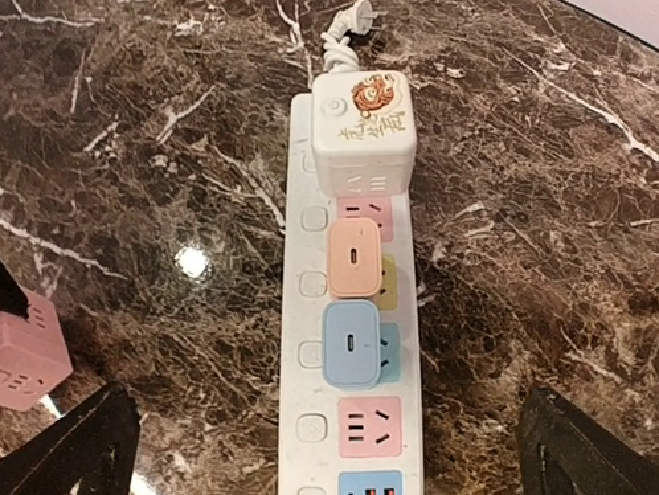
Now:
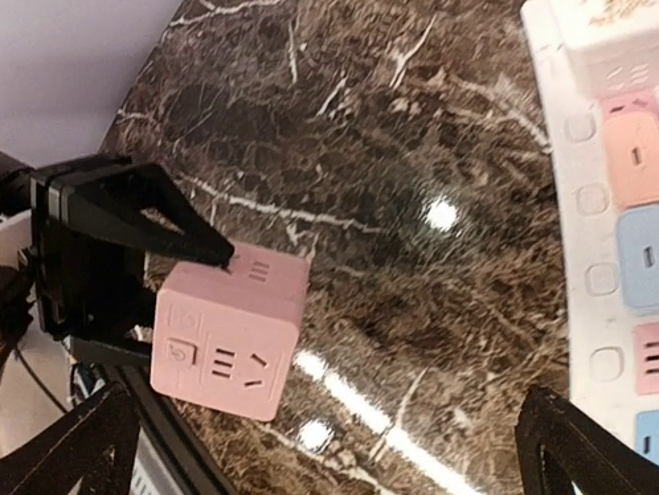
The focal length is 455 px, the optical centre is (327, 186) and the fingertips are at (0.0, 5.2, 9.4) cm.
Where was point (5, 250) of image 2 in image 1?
out of view
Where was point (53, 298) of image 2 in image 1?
out of view
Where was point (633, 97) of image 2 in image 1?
[369, 201]
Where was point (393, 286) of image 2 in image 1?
[124, 330]
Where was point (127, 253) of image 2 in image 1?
out of view
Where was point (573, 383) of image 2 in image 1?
[281, 441]
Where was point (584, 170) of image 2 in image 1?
[310, 257]
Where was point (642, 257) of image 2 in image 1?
[345, 342]
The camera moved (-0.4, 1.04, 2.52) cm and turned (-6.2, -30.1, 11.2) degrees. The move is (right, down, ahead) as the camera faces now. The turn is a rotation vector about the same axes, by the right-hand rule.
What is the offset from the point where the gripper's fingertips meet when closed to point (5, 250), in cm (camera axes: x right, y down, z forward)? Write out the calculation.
In image 1: out of view, so can't triangulate
Depth by eye ~ 17.7 cm
Right of the camera ~ -15.3 cm
Down from the camera ~ 3.0 cm
Offset = (right, down, depth) - fingertips = (-15.3, 3.0, 17.7) - (0.0, 5.2, 9.4) = (-15.3, -2.2, 8.3) cm
Would closing now pinch that exact spot? no
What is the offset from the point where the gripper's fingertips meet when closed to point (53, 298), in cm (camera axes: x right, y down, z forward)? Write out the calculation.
In image 1: out of view, so can't triangulate
Depth by eye ~ 19.7 cm
Right of the camera ~ -13.9 cm
Down from the camera ~ 5.7 cm
Offset = (right, down, depth) - fingertips = (-13.9, 5.7, 19.7) - (0.0, 5.2, 9.4) = (-13.9, 0.5, 10.3) cm
Would closing now pinch that exact spot? no
